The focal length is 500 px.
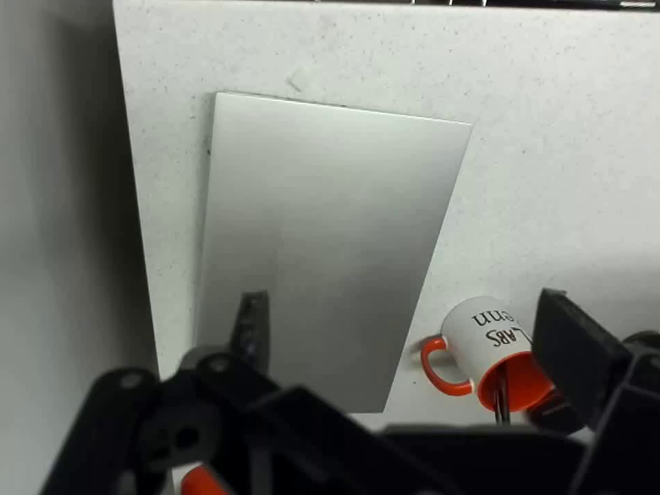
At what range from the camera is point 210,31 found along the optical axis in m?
0.397

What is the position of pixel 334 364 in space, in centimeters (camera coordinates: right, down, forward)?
(0.5, 13.2, 57.2)

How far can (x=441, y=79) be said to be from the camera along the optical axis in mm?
454

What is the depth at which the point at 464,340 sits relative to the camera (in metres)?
0.563

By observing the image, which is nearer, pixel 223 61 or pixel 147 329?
pixel 223 61

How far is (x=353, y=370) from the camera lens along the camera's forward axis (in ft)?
1.910

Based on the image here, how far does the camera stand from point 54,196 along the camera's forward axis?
43.3cm

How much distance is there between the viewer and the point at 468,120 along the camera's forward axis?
48.0 centimetres

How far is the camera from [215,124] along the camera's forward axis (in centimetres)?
42.1

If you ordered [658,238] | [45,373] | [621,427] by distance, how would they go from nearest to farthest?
1. [621,427]
2. [45,373]
3. [658,238]

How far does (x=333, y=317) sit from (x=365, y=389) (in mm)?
117

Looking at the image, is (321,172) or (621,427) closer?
(621,427)

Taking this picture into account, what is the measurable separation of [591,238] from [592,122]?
13.7 cm

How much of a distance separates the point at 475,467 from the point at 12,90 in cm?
40.7

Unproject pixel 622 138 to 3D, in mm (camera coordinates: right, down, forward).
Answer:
(292, -109, 523)

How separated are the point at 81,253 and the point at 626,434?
0.501 meters

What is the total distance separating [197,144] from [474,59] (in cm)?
25.5

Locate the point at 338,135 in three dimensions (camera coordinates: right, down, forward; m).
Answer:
(0.007, -0.099, 0.448)

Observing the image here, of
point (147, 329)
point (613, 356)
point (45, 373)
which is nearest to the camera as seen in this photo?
point (613, 356)

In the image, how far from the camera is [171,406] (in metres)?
0.108

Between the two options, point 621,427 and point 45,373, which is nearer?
point 621,427

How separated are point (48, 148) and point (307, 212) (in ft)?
0.759

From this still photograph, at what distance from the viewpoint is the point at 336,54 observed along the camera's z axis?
0.425m
